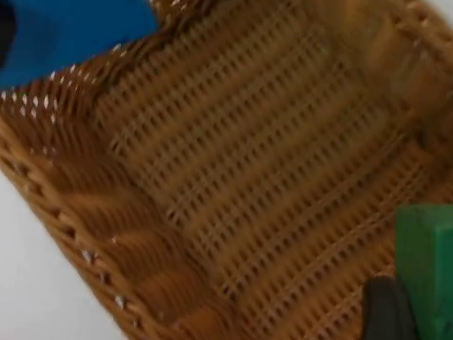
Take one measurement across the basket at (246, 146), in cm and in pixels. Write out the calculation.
Physical size ≈ 19.4 cm
Edge pixels: (80, 274), (434, 10)
Size in the image = sqrt((434 - 80)^2 + (274 - 10)^2) = 442 px
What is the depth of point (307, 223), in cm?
30.2
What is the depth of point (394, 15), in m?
0.268
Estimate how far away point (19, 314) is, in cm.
31.2
